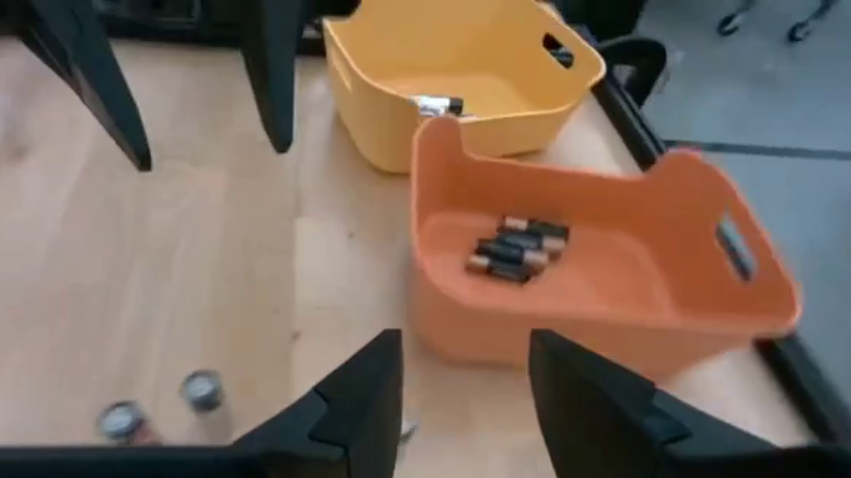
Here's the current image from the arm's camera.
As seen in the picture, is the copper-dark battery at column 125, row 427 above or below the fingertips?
below
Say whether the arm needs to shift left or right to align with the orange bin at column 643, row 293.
right
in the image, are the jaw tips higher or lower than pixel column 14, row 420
higher
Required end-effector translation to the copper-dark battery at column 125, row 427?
12.3 centimeters to the left / 6.3 centimeters down / 4.9 centimeters forward
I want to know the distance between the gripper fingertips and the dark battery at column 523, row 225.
23.1 centimeters
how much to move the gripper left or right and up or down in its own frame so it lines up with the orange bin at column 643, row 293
13.9 centimeters to the right / 7.6 centimeters down
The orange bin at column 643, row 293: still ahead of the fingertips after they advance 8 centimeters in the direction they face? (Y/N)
Y
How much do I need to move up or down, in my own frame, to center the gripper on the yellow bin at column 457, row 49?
9.0 centimeters up
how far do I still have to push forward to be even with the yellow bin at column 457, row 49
38.9 centimeters
